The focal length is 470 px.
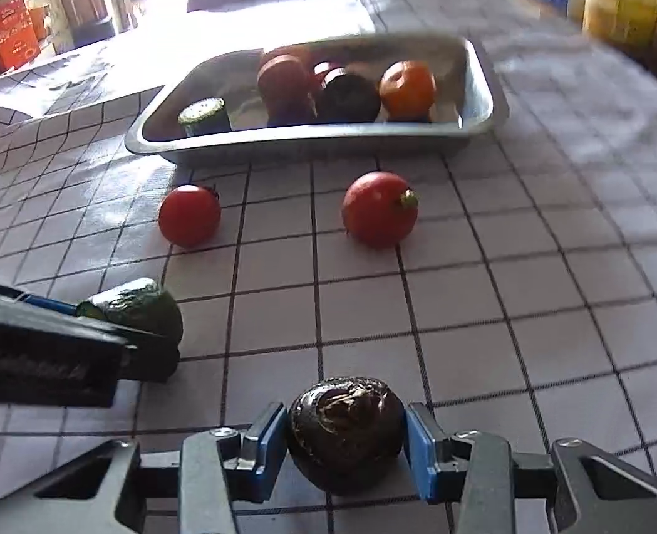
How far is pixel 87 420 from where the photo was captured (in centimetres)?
18.2

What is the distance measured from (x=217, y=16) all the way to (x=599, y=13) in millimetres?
519

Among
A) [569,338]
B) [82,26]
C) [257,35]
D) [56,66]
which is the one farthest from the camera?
[82,26]

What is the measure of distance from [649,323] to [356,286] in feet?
0.46

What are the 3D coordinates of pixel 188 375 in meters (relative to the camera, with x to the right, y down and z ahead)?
(-0.061, 0.046, 0.193)

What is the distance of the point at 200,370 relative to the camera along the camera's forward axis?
0.19 m

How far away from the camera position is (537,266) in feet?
0.69

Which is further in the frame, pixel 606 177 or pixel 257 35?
pixel 257 35

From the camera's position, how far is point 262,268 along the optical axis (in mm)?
233

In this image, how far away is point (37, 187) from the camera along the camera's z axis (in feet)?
1.12

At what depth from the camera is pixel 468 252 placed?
221 millimetres

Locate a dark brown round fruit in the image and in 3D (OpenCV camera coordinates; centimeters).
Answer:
(346, 432), at (0.5, 4.5, 12.2)

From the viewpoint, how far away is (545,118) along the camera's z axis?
0.30m

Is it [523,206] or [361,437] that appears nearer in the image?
[361,437]

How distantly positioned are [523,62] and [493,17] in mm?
135

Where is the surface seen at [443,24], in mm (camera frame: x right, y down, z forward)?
(116, -255, 432)

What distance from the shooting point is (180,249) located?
252 millimetres

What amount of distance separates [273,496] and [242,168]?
0.21 meters
